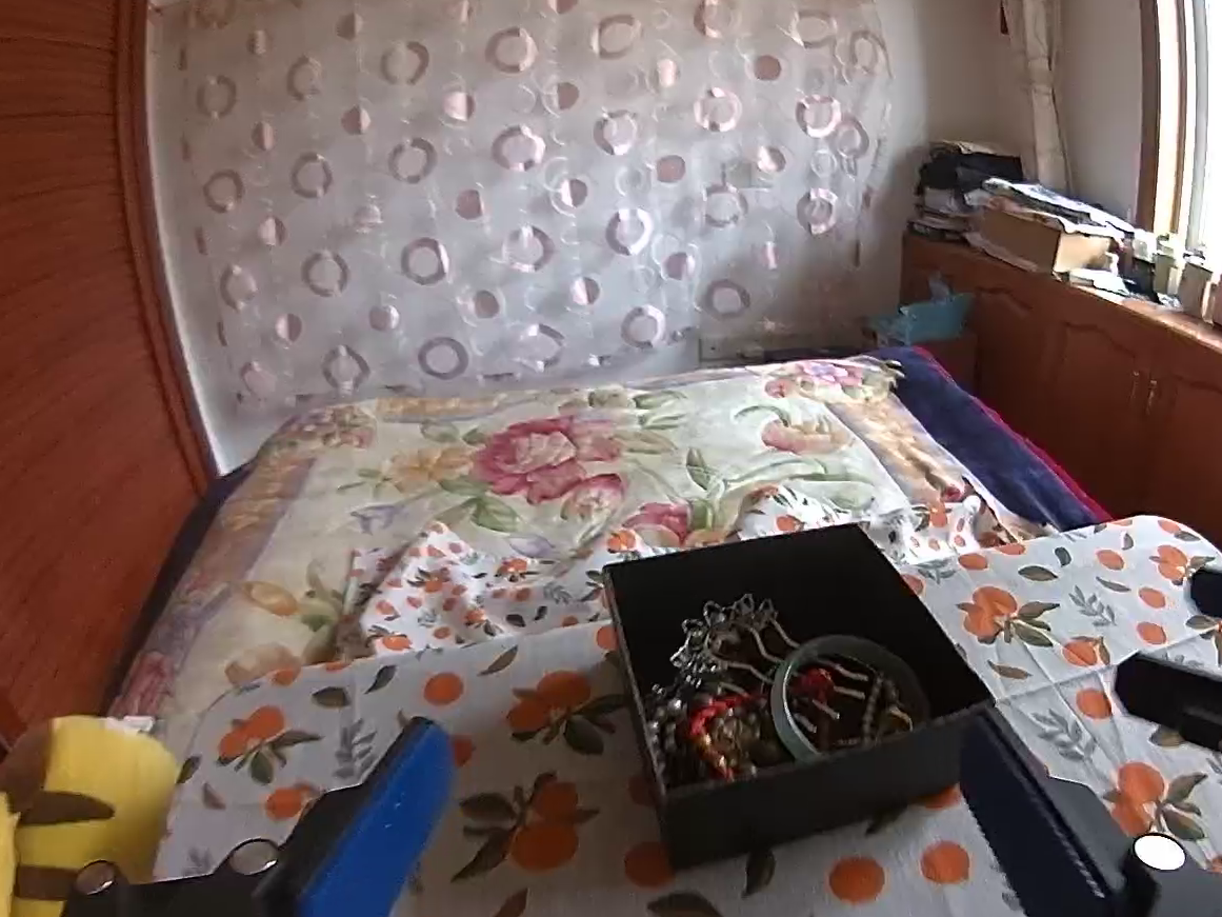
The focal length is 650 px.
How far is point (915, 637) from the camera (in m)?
0.272
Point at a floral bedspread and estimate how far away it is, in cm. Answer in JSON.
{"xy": [365, 523], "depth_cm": 91.4}
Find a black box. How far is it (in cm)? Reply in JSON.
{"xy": [826, 580], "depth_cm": 32.2}
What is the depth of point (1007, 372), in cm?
173.0
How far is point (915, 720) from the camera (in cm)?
26.4
